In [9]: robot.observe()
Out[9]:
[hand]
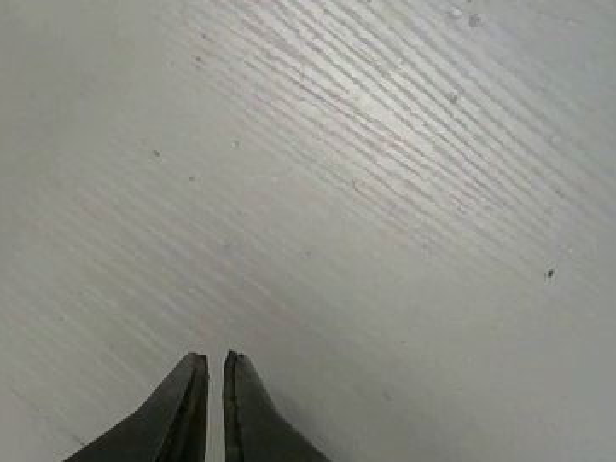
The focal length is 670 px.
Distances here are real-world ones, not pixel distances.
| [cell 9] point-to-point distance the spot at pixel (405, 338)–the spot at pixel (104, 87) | 0.120 metres |
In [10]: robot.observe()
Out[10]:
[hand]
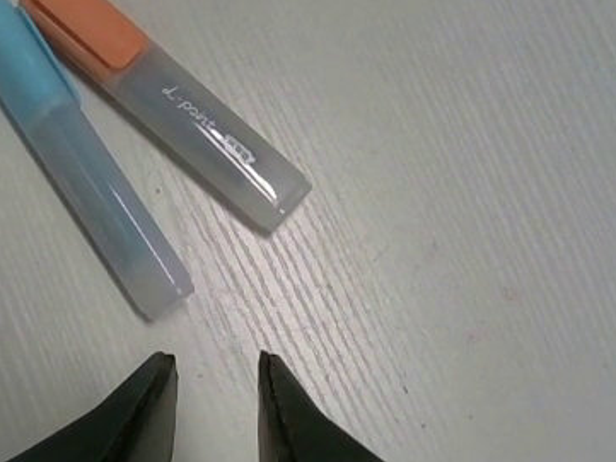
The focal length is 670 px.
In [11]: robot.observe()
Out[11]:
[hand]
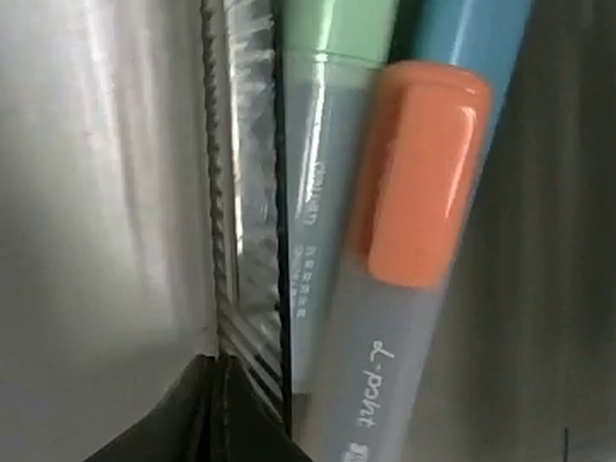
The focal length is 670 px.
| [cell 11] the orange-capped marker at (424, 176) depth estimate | 0.135 metres |
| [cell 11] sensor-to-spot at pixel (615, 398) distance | 0.225 metres |
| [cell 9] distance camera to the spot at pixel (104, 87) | 0.208 metres |
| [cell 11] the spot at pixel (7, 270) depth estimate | 0.147 metres |
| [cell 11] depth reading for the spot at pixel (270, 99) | 0.138 metres |
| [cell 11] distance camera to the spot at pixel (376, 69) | 0.140 metres |
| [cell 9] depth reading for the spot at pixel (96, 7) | 0.209 metres |
